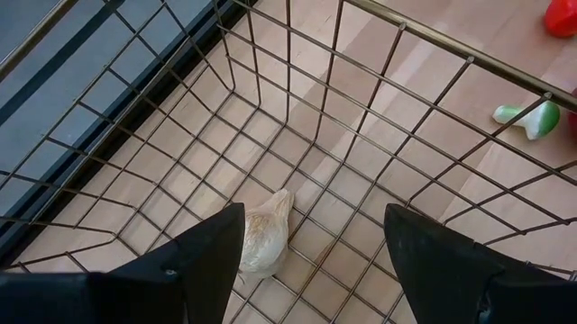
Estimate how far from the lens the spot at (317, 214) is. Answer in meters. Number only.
0.225
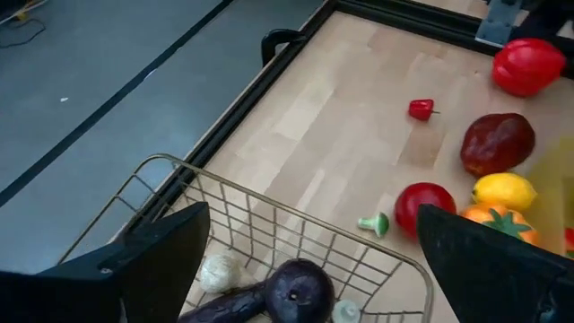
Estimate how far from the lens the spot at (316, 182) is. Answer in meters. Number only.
0.408
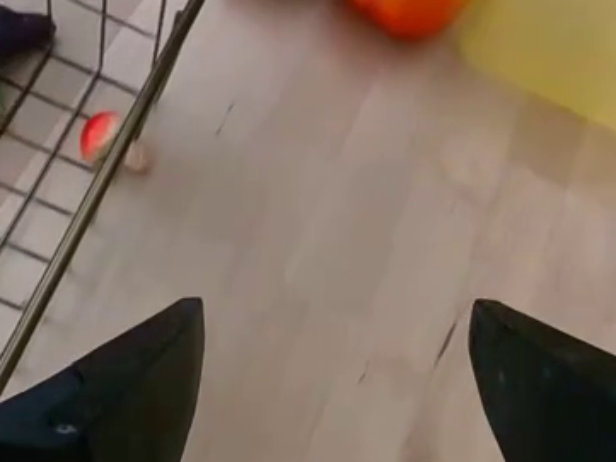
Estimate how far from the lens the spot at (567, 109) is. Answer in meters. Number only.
0.375
